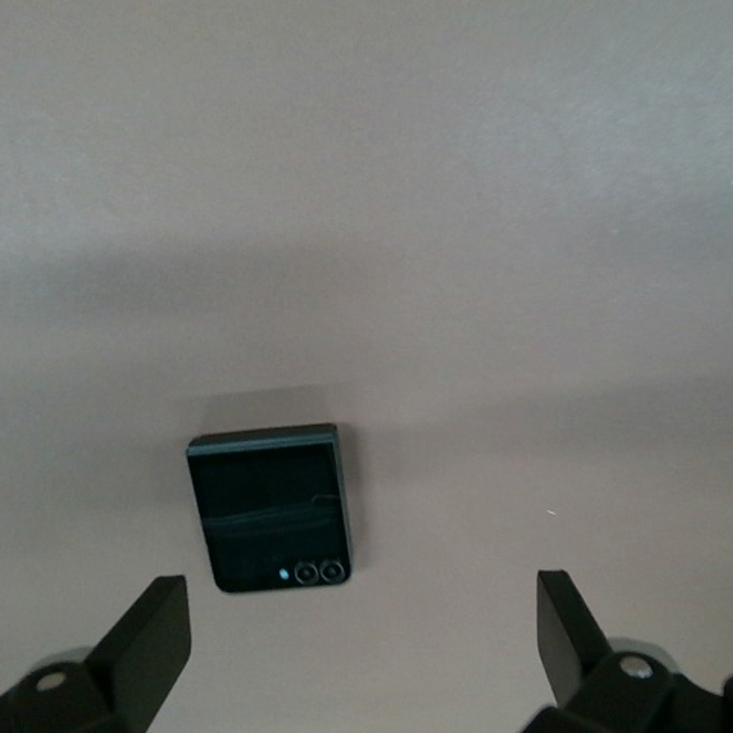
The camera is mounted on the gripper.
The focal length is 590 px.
<question>Tell me the width of the black phone in the real world. Use cm.</question>
<answer>7.0 cm</answer>
